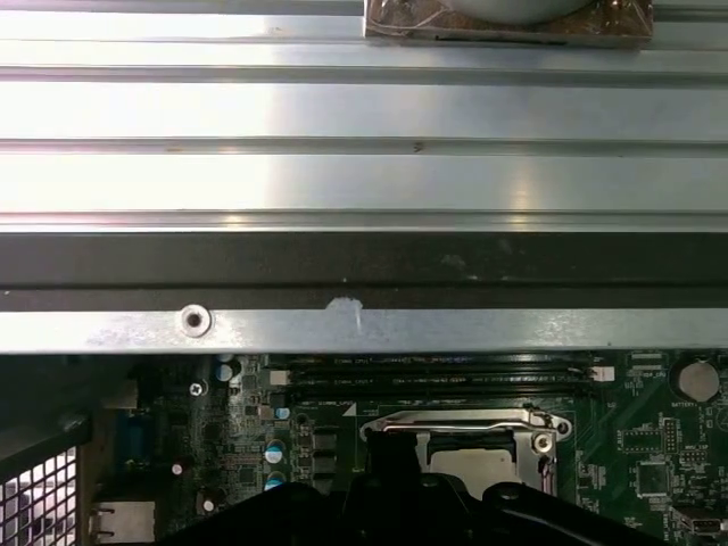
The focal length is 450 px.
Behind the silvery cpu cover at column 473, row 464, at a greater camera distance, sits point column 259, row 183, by 39 millimeters.
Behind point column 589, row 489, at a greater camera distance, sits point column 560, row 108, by 37 millimeters.
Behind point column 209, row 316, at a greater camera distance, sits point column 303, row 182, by 180 millimeters.
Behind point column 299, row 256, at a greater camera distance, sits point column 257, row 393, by 147 millimeters.
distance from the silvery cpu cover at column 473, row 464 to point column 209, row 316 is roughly 178 millimeters
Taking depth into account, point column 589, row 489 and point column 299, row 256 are 220 millimeters apart.
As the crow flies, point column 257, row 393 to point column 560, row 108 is 225 millimeters.
